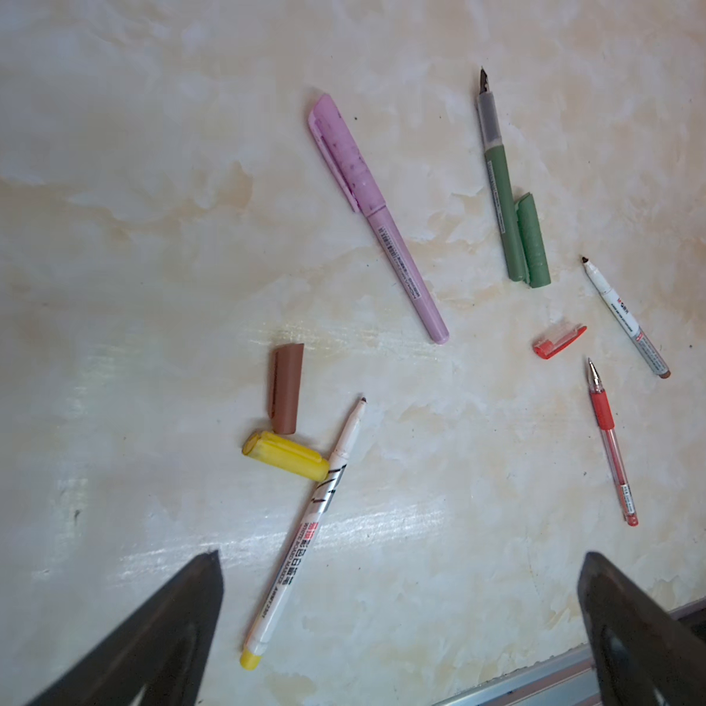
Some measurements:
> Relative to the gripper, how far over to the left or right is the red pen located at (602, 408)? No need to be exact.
Right 16 centimetres
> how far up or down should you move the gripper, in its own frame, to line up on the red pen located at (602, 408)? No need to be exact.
Down 9 centimetres
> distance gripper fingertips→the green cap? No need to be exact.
23 centimetres
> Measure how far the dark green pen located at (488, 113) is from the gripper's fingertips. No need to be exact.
25 centimetres
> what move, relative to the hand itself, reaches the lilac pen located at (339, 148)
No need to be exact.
Left 3 centimetres, up 8 centimetres and forward 16 centimetres
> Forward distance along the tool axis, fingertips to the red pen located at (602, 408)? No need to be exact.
18 centimetres
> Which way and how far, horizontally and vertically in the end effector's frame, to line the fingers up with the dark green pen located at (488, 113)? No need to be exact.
Right 6 centimetres and up 10 centimetres
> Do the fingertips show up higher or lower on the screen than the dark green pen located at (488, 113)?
Lower
